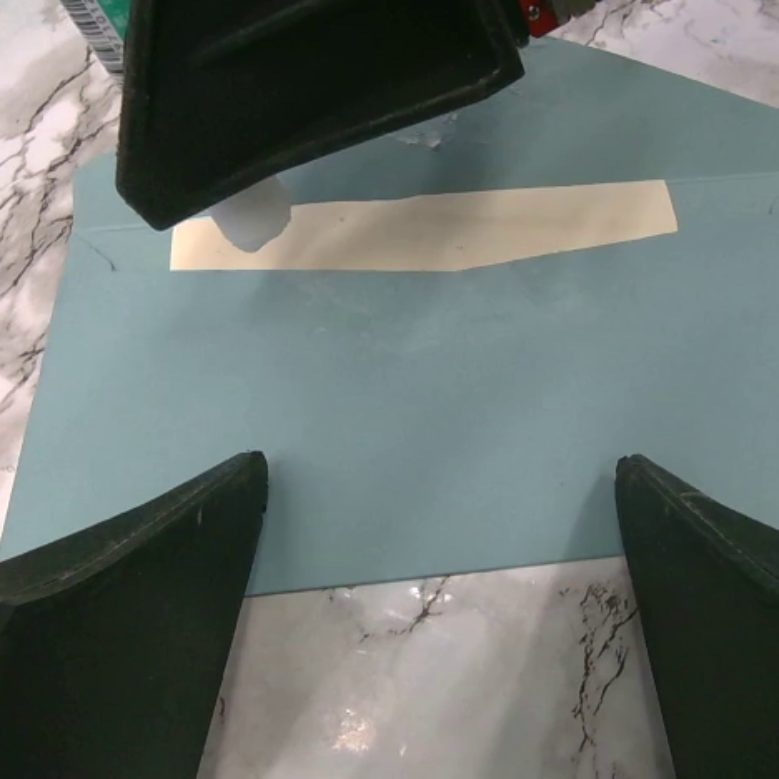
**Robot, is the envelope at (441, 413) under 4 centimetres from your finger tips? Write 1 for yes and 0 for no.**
1

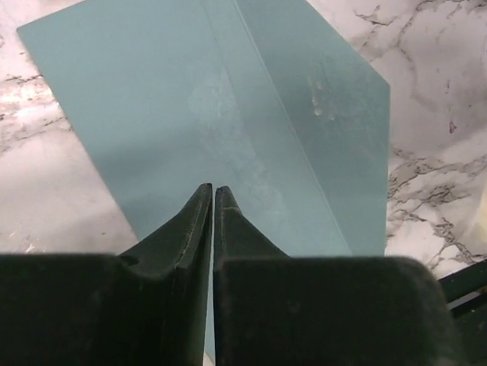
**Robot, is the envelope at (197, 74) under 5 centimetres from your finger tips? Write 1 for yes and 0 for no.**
0

